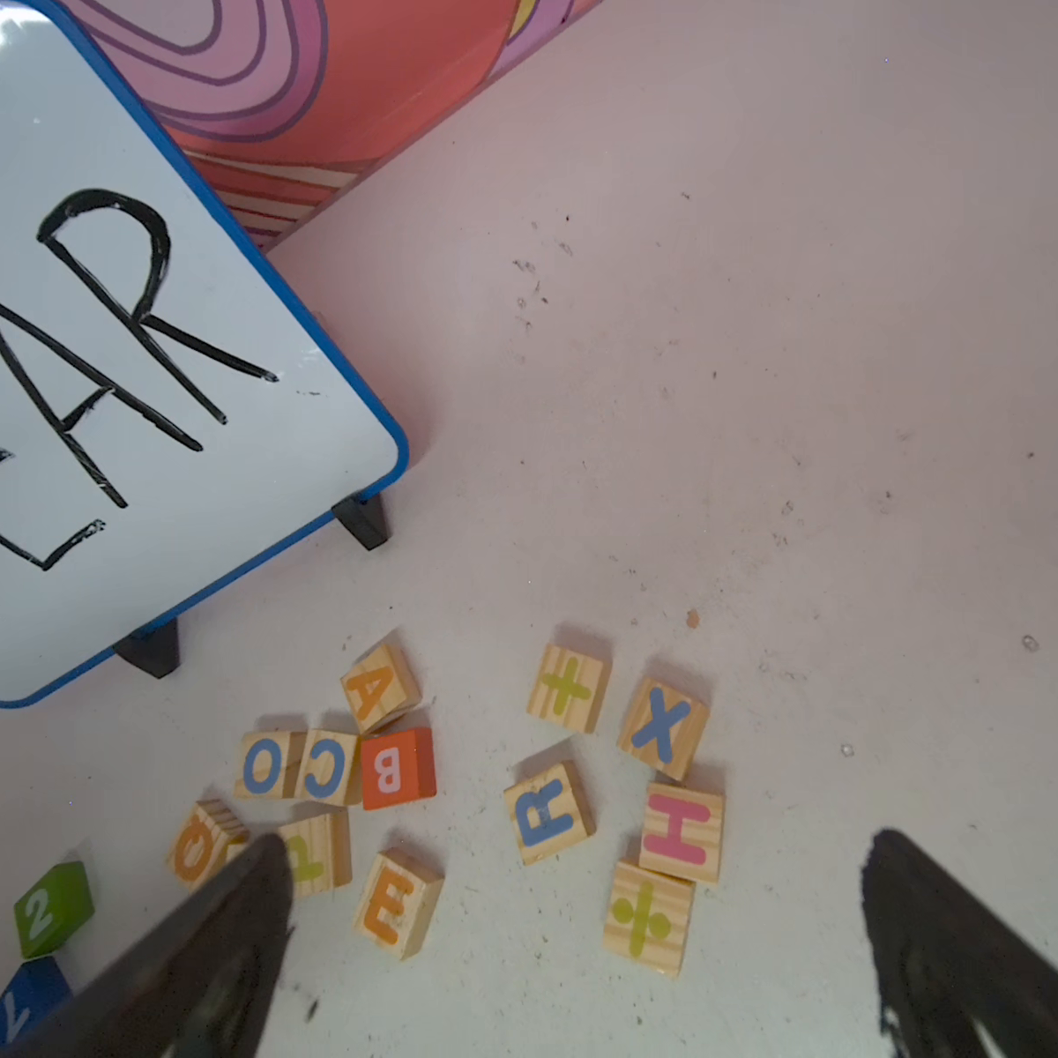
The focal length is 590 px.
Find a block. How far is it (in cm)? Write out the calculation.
Position in the image: (544, 802)
Endpoints: (514, 826), (584, 798)
Span in pixels = √((584 − 514)² + (826 − 798)²) = 75 px
True span ≈ 3.3 cm
Depth = focal length × true span ÷ span in pixels = 590 × 3.3 ÷ 75 = 26.0 cm
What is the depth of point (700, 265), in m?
0.336
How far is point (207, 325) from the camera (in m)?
0.264
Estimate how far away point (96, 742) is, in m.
0.354
